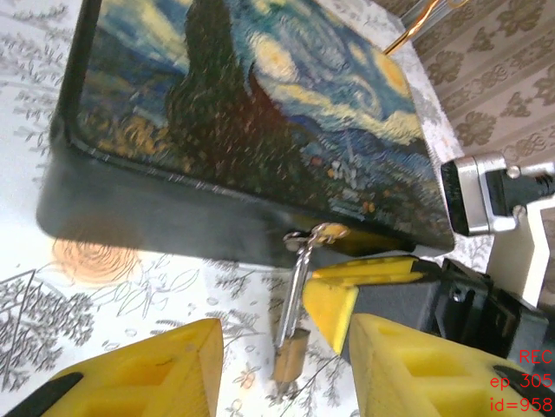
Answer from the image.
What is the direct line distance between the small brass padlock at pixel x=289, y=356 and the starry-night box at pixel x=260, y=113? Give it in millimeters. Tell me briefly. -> Close to 132 millimetres.
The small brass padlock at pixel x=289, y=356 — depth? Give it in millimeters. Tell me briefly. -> The depth is 189 millimetres.
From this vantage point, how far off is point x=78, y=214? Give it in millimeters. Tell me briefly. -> Point x=78, y=214 sits about 138 millimetres away.
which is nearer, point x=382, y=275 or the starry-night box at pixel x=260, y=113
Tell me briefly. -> The starry-night box at pixel x=260, y=113, it seems.
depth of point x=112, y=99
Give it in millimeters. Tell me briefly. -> About 113 millimetres from the camera.
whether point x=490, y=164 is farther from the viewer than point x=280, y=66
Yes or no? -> No.
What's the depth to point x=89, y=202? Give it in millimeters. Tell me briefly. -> It's 127 millimetres away.
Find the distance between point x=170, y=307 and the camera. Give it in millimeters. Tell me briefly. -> It's roughly 184 millimetres from the lens.
